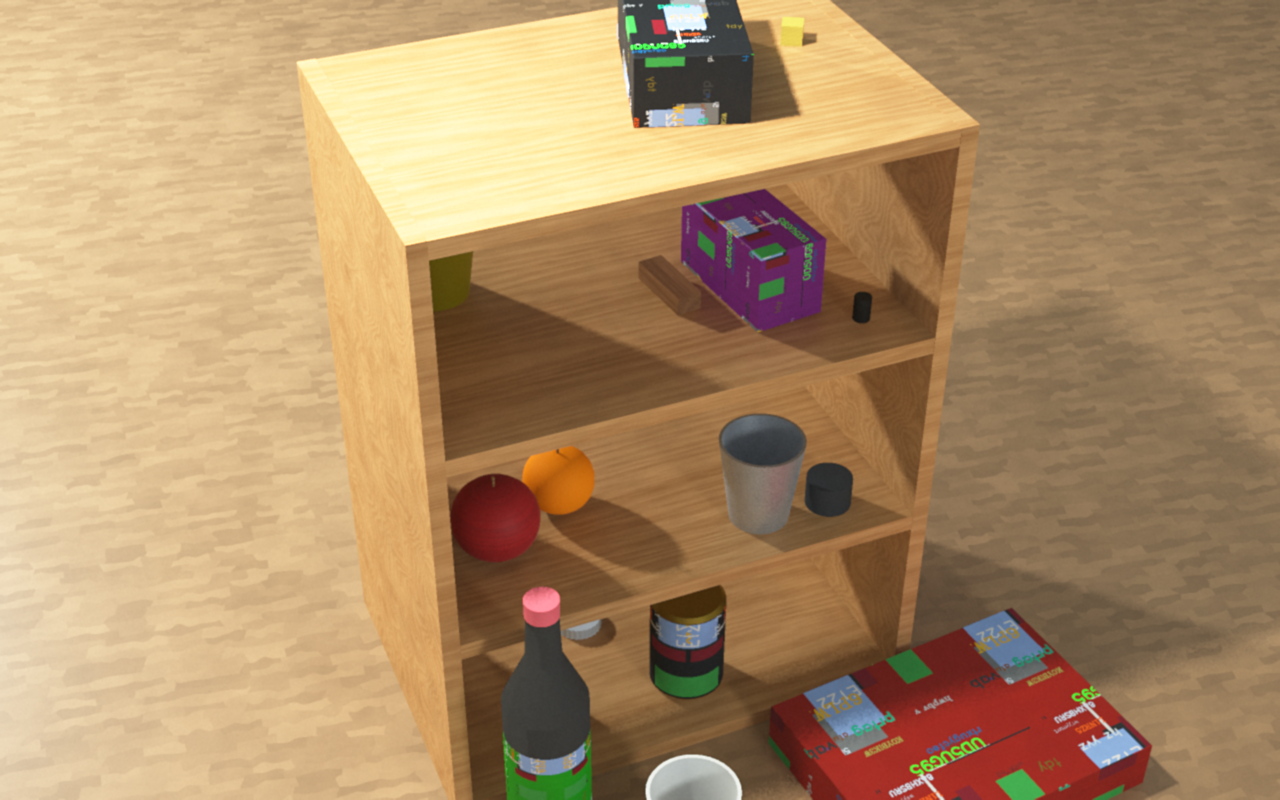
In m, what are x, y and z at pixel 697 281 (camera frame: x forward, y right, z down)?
(1.586, 0.052, -0.107)

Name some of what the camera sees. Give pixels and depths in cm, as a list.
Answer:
- box (961,725): 165.0 cm
- cap (828,489): 162.1 cm

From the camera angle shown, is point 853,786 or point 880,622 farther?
point 880,622

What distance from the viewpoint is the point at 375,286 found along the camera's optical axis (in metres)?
1.390

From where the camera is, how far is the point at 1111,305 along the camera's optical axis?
231.8cm

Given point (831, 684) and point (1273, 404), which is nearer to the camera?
point (831, 684)

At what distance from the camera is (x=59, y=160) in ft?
8.600

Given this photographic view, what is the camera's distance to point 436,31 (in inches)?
117.46

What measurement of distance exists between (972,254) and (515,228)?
49.88 inches

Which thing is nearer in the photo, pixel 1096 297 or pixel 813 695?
pixel 813 695

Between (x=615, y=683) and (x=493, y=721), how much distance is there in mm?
129

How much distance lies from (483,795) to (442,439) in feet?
1.408

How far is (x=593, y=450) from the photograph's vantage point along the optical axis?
1.715 metres

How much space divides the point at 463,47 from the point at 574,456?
382mm

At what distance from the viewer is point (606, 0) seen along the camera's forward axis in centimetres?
308.7

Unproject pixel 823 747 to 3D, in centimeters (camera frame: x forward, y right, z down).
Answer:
(162.8, 17.1, 32.3)

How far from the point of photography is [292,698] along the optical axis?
5.734ft

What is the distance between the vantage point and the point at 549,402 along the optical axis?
4.723 feet
